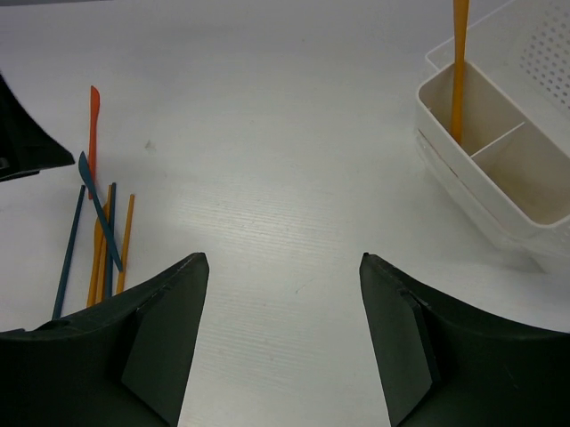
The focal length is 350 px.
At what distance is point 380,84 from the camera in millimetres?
405

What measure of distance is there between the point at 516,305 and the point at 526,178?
0.122 meters

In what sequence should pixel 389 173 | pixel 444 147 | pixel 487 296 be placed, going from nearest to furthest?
pixel 444 147
pixel 487 296
pixel 389 173

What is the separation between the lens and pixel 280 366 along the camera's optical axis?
33.6cm

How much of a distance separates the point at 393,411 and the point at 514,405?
0.059 metres

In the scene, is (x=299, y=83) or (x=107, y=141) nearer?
(x=299, y=83)

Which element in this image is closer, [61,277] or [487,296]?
[487,296]

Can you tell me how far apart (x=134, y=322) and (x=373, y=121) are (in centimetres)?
36.4

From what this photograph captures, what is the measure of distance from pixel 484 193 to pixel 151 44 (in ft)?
1.627

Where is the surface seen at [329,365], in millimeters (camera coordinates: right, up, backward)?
(45, -143, -327)

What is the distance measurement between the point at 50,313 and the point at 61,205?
13.9 centimetres

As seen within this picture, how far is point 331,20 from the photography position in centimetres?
45.1

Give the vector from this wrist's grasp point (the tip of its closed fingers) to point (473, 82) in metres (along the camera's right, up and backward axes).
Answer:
(0.135, 0.112, -0.096)

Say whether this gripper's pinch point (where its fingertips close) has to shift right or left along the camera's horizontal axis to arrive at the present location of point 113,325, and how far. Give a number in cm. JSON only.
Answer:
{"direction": "left", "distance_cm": 3.5}

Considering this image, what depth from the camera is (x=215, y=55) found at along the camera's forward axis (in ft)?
1.575

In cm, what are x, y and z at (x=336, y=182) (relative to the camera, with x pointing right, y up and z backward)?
(5.9, 3.2, -38.1)

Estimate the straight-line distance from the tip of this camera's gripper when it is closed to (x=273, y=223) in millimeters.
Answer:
235

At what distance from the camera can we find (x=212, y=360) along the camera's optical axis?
354mm

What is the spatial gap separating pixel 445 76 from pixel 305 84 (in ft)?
0.689

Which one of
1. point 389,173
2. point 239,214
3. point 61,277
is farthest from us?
point 61,277

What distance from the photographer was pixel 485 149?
22.9 centimetres

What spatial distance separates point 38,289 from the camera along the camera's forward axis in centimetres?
43.0

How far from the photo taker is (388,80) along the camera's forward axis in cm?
40.5

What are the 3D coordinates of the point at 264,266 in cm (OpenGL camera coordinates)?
(-1.9, -5.7, -37.1)

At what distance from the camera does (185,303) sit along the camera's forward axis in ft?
0.393

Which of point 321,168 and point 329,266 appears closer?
point 329,266

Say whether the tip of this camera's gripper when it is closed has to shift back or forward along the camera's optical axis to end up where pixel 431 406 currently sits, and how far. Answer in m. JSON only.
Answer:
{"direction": "back", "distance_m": 0.073}
